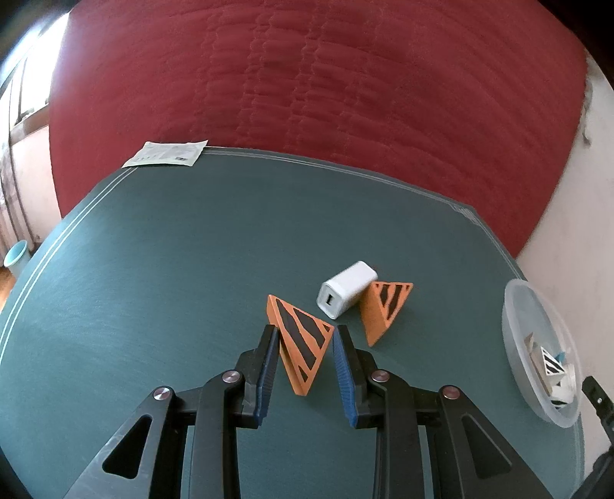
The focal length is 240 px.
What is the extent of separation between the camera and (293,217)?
26.5 cm

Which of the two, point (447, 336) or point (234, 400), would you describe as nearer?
point (234, 400)

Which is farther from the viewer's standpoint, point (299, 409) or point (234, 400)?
point (299, 409)

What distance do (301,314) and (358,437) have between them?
0.09 m

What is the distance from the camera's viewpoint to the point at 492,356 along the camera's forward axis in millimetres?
172

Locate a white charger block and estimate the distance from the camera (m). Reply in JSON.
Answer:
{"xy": [347, 294], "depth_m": 0.160}

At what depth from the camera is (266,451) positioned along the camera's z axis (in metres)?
0.10

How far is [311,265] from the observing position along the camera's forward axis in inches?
8.42

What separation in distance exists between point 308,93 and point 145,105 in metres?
0.35

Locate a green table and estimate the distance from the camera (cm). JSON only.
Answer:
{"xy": [161, 276], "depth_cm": 16.8}

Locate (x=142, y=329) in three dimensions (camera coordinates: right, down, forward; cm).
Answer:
(-11.8, 4.5, 13.1)

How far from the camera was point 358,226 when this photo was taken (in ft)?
0.92

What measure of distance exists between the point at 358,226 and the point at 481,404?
23.6 cm

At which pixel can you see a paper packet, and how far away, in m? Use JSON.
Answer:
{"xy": [166, 154], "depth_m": 0.333}

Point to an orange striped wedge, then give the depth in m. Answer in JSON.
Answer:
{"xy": [303, 342], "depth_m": 0.113}

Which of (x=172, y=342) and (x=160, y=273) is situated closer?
(x=172, y=342)

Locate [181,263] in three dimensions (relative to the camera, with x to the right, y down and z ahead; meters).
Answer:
(-0.111, -0.003, 0.183)

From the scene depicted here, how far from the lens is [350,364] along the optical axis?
87mm

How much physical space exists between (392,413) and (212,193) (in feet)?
0.96

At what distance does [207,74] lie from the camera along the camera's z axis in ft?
1.04

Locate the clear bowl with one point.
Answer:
(516, 345)

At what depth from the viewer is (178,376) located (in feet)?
0.39
